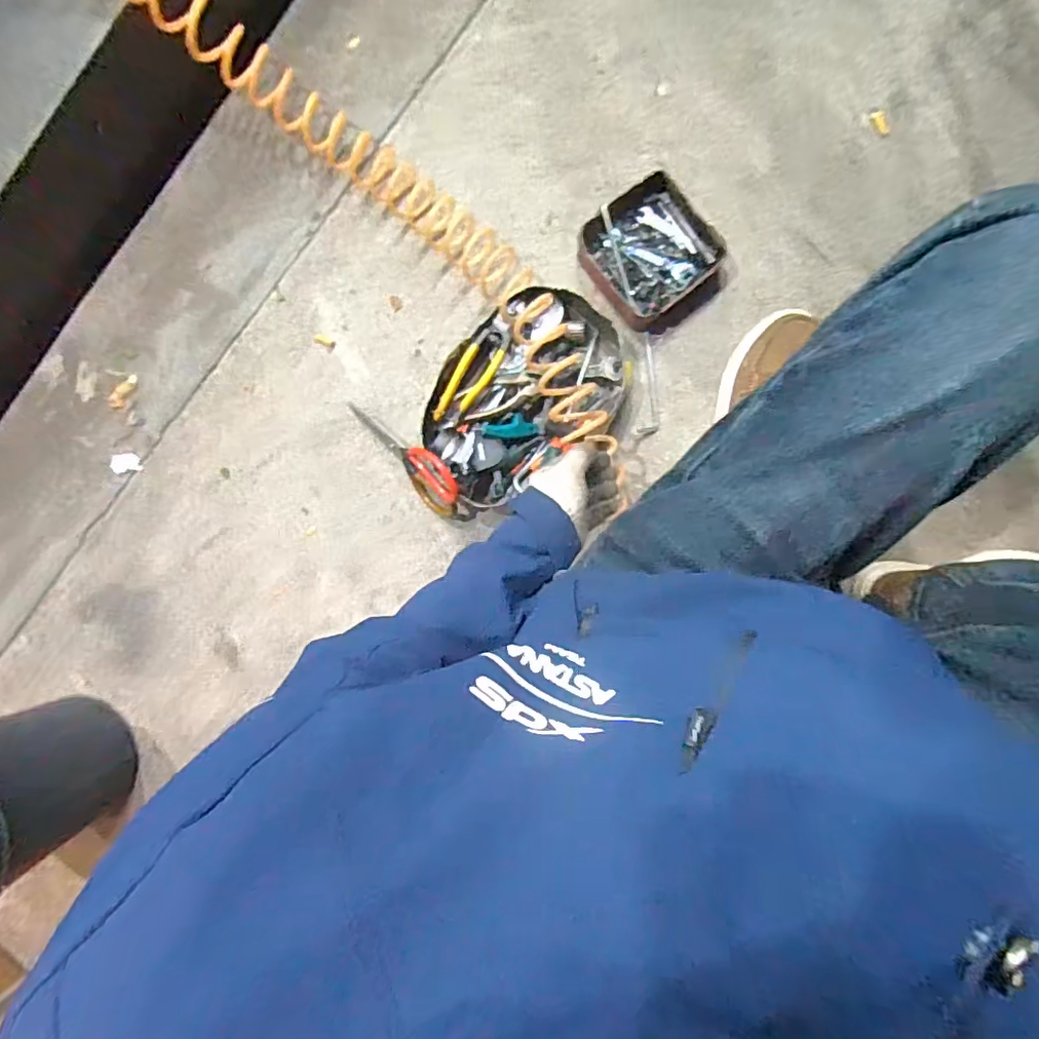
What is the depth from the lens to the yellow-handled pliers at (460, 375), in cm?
80.9
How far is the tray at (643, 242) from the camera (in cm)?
80.6
